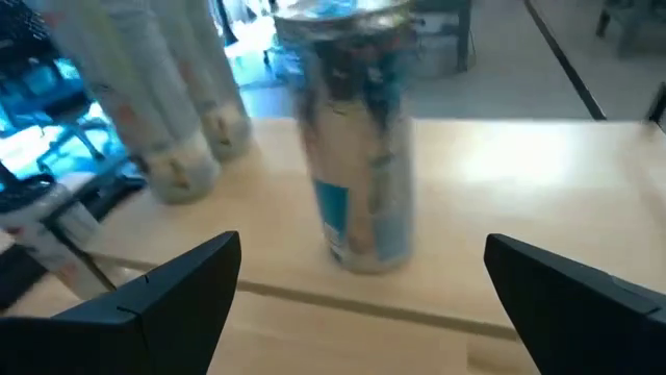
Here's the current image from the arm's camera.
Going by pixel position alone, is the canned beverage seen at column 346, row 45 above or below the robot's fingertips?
above
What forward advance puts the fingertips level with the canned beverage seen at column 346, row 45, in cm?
~2.6 cm
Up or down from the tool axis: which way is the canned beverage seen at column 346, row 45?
up
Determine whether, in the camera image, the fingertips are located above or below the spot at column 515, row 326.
above
